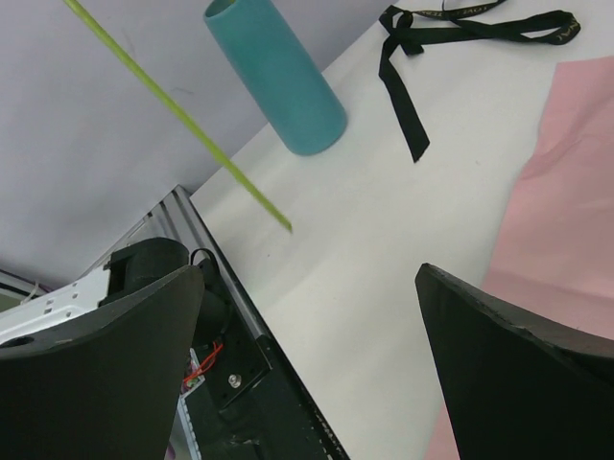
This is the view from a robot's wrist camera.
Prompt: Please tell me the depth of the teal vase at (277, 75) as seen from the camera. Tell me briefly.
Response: The camera is 43.9 cm from the teal vase at (277, 75).

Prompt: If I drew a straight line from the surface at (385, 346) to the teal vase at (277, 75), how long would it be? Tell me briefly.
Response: That's roughly 32.4 cm.

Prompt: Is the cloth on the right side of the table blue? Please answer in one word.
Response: Pink.

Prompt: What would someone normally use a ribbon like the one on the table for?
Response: It is normally used for tying or decorating things, such as gifts.

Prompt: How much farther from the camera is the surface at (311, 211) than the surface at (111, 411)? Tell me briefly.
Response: 40.1 cm.

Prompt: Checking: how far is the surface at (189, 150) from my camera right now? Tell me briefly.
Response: It's roughly 64.8 cm from the lens.

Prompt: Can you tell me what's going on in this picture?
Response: A gripper's dark fingers reach over a white tabletop with a teal cylinder, a thin green stick, a black ribbon and a pink sheet, while dark mechanical equipment with wires sits at the lower left.

